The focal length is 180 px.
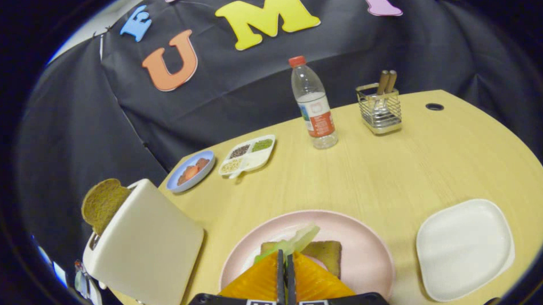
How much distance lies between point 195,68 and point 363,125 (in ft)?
2.425

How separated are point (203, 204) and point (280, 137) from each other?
321 millimetres

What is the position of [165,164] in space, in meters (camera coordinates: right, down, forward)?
(-0.651, 0.062, 0.989)

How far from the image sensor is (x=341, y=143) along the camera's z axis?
0.401 m

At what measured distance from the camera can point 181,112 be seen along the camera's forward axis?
2.660ft

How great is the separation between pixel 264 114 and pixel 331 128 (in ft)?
1.454

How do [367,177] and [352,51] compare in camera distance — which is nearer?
[367,177]

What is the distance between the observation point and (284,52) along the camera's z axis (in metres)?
0.628

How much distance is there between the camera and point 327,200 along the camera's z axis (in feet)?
0.890

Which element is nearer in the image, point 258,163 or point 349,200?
point 349,200

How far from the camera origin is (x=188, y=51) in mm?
657

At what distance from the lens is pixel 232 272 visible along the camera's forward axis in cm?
18.9

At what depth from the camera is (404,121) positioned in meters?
0.361

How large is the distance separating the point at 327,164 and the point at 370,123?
6.16 inches

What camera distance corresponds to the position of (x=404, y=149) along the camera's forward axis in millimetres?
284

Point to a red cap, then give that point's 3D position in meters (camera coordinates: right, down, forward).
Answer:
(297,61), at (0.044, -0.204, 0.312)

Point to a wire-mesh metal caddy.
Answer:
(379, 109)

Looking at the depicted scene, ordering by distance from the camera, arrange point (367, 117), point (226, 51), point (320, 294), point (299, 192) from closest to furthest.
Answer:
1. point (320, 294)
2. point (299, 192)
3. point (367, 117)
4. point (226, 51)

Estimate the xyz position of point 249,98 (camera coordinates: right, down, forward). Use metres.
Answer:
(-0.097, -0.263, 0.748)
